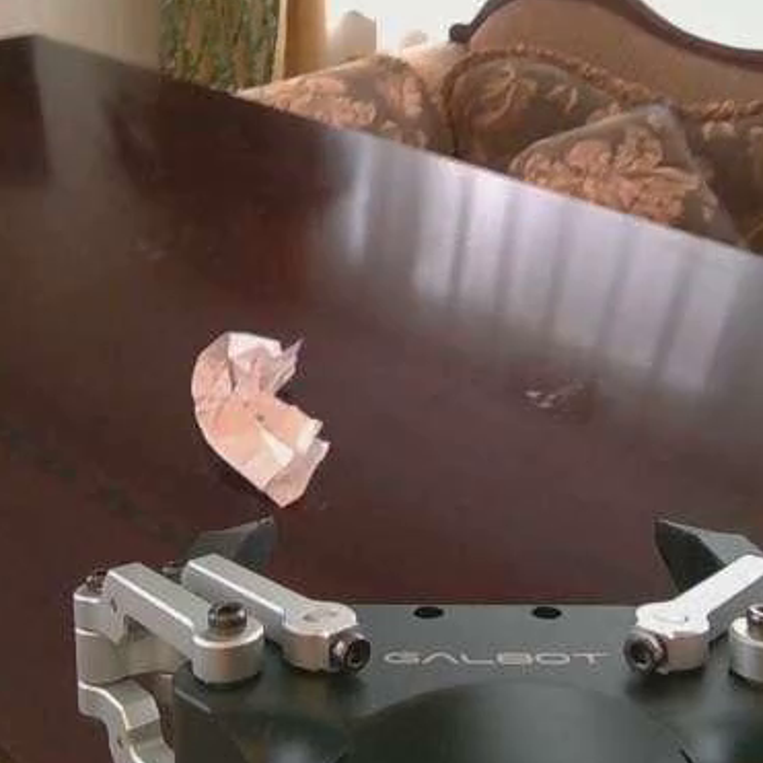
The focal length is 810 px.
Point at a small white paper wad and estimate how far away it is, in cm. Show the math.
Location: (258, 432)
Edge pixels: (205, 434), (296, 407)
Apparent size = sqrt((296 - 205)**2 + (434 - 407)**2) = 95 px
Physical size ~ 3.4 cm
Distance from the camera = focal length * physical size / apparent size = 810 * 3.4 / 95 = 29.0 cm
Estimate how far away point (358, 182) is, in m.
0.513
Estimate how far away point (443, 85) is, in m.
1.614
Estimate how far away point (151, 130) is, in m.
0.553
